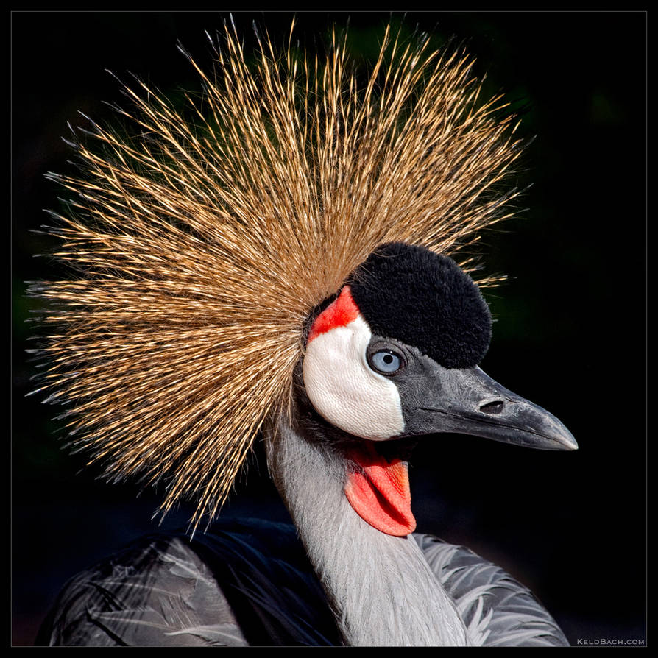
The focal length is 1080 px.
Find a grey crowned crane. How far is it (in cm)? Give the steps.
Position in the image: (289, 351)
Opposite edges: (280, 642), (294, 51)
Apparent span = √((294 - 280)² + (642 - 51)²) = 591 px
True span ≈ 20.5 cm
Depth = focal length × true span / apparent span = 1080 × 20.5 / 591 = 37.5 cm
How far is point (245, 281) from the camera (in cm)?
36.7
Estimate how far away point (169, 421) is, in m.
0.37
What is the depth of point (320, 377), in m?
0.37
